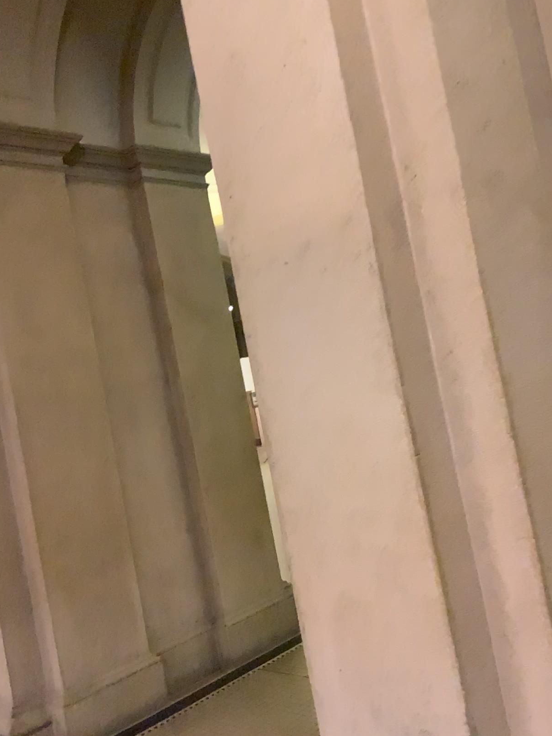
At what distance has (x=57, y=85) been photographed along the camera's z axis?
163 inches

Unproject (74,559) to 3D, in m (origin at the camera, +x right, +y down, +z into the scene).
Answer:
(-1.05, 1.00, 3.82)

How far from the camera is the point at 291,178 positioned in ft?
6.81

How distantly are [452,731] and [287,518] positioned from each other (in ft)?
2.36

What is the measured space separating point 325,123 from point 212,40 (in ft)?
1.74

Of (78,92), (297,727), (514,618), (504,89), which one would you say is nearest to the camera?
(514,618)

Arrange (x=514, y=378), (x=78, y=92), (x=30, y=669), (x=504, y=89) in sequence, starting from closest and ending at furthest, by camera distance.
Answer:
(x=514, y=378)
(x=504, y=89)
(x=30, y=669)
(x=78, y=92)

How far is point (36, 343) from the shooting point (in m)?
3.85

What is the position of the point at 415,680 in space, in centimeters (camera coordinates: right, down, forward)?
(37, 83, 195)

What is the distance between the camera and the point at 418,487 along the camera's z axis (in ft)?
6.25

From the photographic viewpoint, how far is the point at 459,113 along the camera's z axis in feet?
6.53

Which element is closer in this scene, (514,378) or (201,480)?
(514,378)

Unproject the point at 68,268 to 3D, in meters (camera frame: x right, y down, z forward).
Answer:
(-1.16, -0.56, 4.10)

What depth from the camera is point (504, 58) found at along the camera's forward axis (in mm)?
2267

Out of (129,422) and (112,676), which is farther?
(129,422)

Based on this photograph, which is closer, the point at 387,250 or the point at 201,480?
the point at 387,250

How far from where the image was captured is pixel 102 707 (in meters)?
3.76

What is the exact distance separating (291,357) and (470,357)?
51 cm

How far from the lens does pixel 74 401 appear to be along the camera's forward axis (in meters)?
3.97

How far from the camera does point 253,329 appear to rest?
2.22 metres

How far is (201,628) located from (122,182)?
2.77m

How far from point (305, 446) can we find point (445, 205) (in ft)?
2.55

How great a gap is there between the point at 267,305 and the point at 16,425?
208 cm
